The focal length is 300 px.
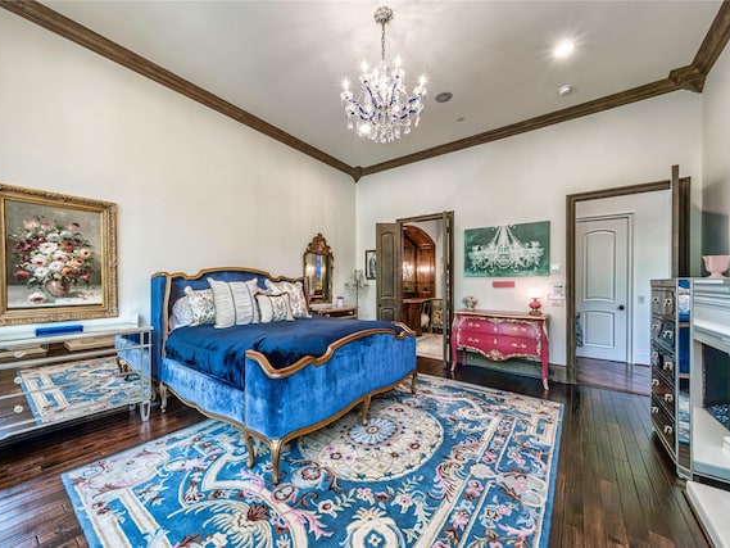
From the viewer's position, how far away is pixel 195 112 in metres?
3.51

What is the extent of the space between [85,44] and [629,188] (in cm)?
591

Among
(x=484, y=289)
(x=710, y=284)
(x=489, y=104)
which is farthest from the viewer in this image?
(x=484, y=289)

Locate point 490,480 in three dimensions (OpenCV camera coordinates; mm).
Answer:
(794, 1321, 1957)

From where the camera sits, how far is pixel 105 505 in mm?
1622

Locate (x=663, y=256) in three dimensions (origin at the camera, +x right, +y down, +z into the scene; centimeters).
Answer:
(433, -26, 460)

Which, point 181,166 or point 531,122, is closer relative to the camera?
point 181,166

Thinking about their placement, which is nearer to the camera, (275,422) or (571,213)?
(275,422)

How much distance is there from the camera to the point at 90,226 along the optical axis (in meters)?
2.67

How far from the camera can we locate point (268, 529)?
1510mm

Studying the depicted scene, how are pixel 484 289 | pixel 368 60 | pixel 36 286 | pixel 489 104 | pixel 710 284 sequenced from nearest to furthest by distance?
pixel 710 284
pixel 36 286
pixel 368 60
pixel 489 104
pixel 484 289

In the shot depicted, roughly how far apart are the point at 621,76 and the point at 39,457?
6315 mm

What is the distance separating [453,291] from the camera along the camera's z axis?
4879 mm

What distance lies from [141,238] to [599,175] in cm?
541

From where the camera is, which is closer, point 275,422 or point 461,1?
point 275,422

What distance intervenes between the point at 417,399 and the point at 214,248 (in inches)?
119

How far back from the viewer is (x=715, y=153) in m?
3.00

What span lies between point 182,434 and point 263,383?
1.18 metres

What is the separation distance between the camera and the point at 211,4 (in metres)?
2.39

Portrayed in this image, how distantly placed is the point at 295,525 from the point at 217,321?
211 centimetres

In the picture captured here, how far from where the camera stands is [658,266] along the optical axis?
15.3 feet

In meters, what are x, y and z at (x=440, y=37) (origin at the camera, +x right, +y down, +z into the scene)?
(0.68, -2.17, 2.79)

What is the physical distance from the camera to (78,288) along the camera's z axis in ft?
8.55
